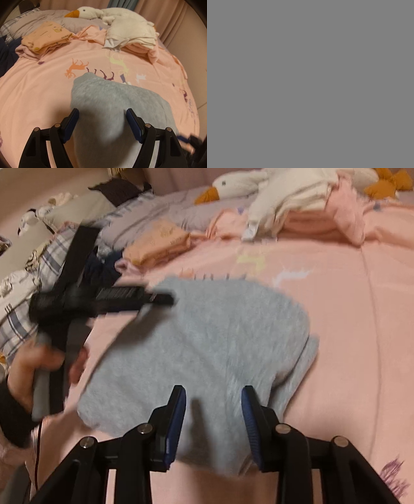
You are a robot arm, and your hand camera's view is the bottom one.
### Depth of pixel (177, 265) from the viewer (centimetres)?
Around 44.5 centimetres.

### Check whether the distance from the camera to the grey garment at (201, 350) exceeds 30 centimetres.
Nope.

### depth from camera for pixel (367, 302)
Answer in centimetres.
Around 19.1 centimetres.

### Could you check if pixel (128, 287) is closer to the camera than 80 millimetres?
Nope.

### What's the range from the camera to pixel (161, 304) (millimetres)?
Around 225 millimetres.

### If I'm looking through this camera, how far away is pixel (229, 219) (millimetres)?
Around 465 millimetres.

